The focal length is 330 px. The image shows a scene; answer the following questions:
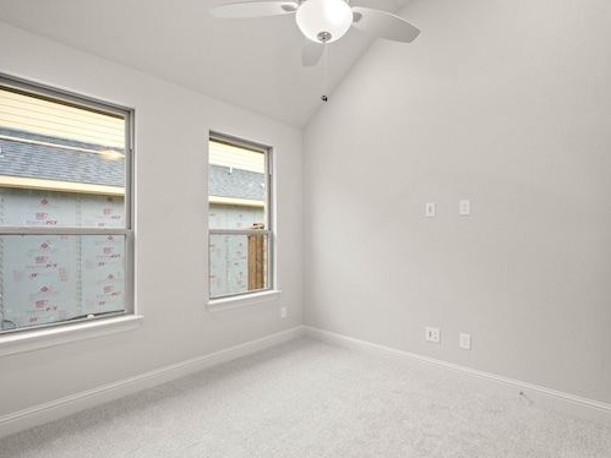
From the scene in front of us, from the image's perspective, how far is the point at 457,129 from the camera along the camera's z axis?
2578 millimetres

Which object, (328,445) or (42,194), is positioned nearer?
(328,445)

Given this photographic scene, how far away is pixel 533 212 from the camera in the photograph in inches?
86.6

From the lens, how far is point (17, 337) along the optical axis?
201cm

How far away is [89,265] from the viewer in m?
2.43

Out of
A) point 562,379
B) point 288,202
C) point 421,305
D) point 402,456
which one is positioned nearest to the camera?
point 402,456

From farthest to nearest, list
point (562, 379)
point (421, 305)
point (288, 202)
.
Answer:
point (288, 202)
point (421, 305)
point (562, 379)

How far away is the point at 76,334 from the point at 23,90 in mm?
1570

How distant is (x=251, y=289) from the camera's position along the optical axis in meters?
3.44

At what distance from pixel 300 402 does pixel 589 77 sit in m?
2.81

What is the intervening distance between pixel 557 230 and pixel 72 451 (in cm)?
316

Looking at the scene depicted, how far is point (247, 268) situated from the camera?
3431mm

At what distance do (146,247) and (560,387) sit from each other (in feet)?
10.1

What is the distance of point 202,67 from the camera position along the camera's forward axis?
2737 mm

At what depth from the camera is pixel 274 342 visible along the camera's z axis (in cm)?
346

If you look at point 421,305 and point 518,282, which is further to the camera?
point 421,305

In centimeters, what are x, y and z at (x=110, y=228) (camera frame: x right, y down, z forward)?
(-140, 0, 247)

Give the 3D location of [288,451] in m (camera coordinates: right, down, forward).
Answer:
(-0.09, 1.20, 1.75)

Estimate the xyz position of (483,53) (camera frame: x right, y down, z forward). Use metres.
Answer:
(1.34, -1.32, 2.46)

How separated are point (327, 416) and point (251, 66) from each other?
9.14 ft

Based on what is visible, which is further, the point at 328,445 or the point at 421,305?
the point at 421,305

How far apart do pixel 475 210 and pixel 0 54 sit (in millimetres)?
3188

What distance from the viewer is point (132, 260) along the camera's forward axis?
8.36 feet
